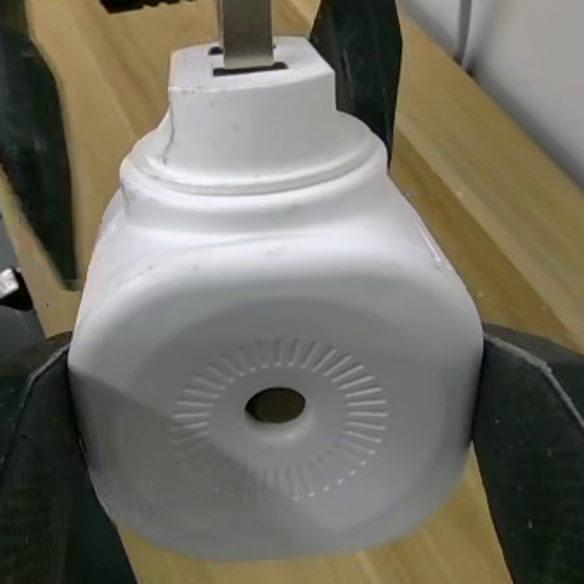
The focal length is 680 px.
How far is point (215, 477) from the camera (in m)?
0.097
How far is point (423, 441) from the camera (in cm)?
9.4
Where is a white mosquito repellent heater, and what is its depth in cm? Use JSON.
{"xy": [274, 383], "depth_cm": 8.9}
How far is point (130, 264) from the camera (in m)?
0.087
